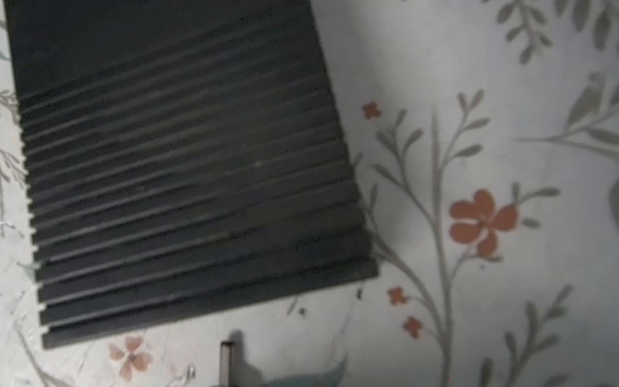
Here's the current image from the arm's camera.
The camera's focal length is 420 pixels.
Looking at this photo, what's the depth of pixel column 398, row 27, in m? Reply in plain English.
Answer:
The z-distance from the camera to pixel column 398, row 27 is 0.106 meters.
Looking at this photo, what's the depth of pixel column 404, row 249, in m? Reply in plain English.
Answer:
The z-distance from the camera to pixel column 404, row 249 is 0.099 meters.
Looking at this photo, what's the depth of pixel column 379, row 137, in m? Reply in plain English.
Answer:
The z-distance from the camera to pixel column 379, row 137 is 0.103 meters.
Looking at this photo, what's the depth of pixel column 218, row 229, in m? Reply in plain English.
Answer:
The z-distance from the camera to pixel column 218, row 229 is 0.075 meters.
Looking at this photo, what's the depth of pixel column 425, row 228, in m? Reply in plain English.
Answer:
The z-distance from the camera to pixel column 425, row 228 is 0.099 meters.
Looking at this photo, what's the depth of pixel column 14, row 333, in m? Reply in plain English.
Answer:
The z-distance from the camera to pixel column 14, row 333 is 0.100 meters.
